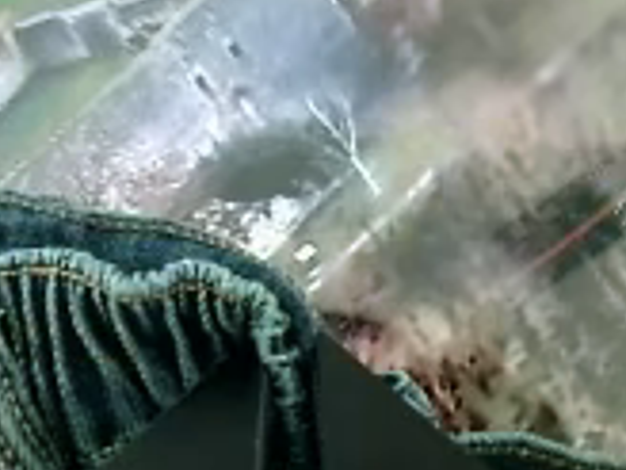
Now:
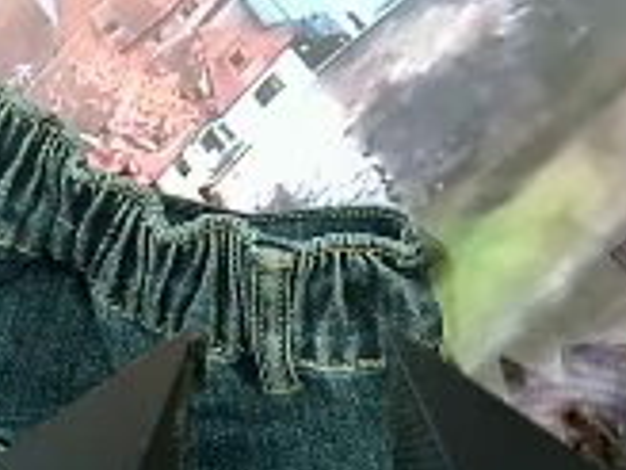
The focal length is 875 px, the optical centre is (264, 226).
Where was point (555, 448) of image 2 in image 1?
on the gripper
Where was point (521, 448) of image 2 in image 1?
on the gripper
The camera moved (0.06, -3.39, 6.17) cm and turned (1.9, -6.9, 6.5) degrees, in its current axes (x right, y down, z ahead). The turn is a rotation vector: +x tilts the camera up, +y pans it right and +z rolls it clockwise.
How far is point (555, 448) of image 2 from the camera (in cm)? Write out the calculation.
In image 1: it moves with the camera, so can't triangulate
Depth by eye ≈ 11.2 cm
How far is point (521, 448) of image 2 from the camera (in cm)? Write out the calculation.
In image 1: it moves with the camera, so can't triangulate
Depth by eye ≈ 11.1 cm
